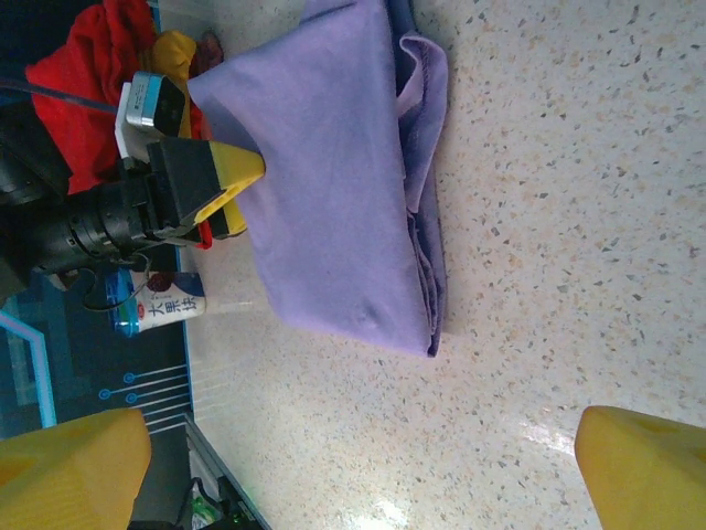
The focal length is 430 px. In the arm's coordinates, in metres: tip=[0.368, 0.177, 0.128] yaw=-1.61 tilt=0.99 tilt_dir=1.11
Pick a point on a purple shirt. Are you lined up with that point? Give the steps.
Purple shirt: at (331, 188)
Where the gripper would land if it went straight down: (614, 339)
Gap right in the image ≈ -0.149 m
Gap up in the image ≈ 0.065 m
Image right, in the arm's axes = (cos(yaw), sin(yaw)) = (cos(-1.61), sin(-1.61)) = (-0.039, -0.999)
Image up, in the arm's axes = (-sin(yaw), cos(yaw)) = (0.999, -0.039)
Move = gap right × image right + gap up × image up = -0.149 × (-0.039, -0.999) + 0.065 × (0.999, -0.039) = (0.071, 0.146) m
New position = tip + move = (0.368, 0.177) + (0.071, 0.146) = (0.439, 0.323) m
Length of the move = √(0.071² + 0.146²) = 0.162 m
Lined up (within 0.02 m)? 0.162 ≥ 0.02, so no
